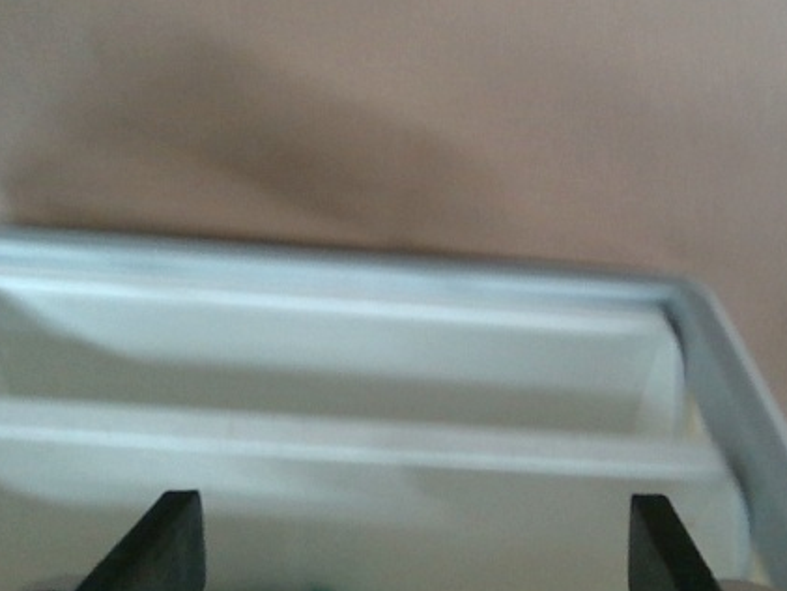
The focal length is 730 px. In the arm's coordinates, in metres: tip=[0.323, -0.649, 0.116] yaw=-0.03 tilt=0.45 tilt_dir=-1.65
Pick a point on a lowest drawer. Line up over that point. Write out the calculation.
Lowest drawer: at (309, 367)
Where the gripper would land: (438, 277)
Gap right in the image ≈ -0.050 m
Gap up in the image ≈ -0.037 m
Image right, in the arm's axes = (cos(yaw), sin(yaw)) = (cos(-0.03), sin(-0.03)) = (1.000, -0.030)
Image up, in the arm's axes = (-sin(yaw), cos(yaw)) = (0.030, 1.000)
Move = gap right × image right + gap up × image up = -0.050 × (1.000, -0.030) + (-0.037) × (0.030, 1.000) = (-0.051, -0.035) m
Goal = tip + move = (0.323, -0.649) + (-0.051, -0.035) = (0.272, -0.684) m
Distance to move = √((-0.051)² + (-0.035)²) = 0.062 m
Lined up before moving (within 0.02 m)? 0.062 ≥ 0.02, so no
